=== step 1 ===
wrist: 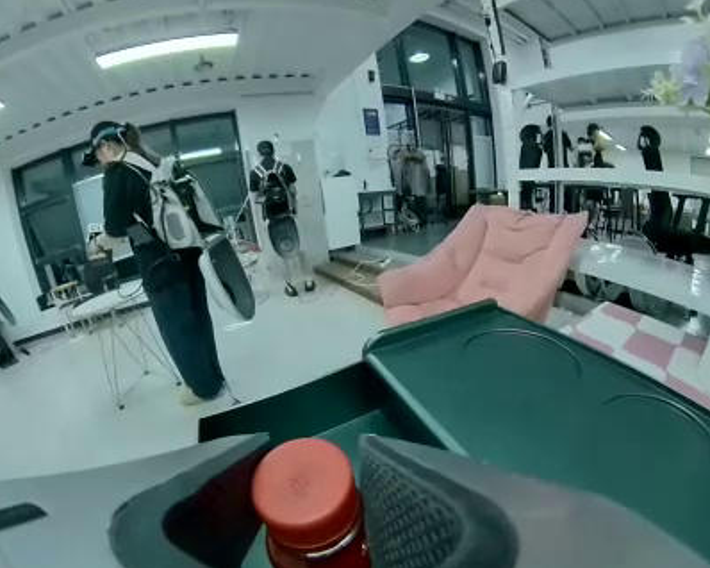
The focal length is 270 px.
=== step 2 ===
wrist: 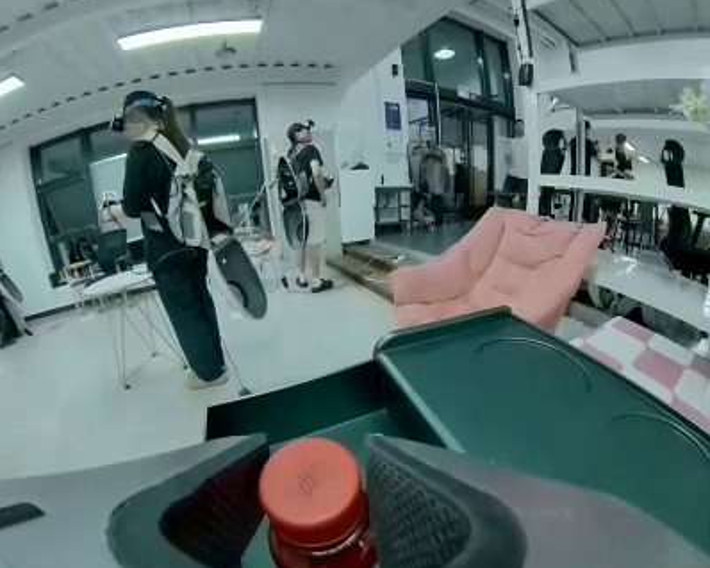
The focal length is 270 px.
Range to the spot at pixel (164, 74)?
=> That's 2.48 m.
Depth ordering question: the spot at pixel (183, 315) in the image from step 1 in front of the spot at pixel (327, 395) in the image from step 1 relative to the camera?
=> No
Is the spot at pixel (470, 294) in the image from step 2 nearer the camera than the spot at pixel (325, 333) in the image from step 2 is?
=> Yes
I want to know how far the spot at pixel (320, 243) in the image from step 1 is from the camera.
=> Roughly 3.82 m from the viewpoint.
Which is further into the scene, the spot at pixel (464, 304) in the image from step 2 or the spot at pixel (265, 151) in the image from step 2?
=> Farther: the spot at pixel (265, 151) in the image from step 2
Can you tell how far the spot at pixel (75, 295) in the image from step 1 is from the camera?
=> 2.35 m, roughly.
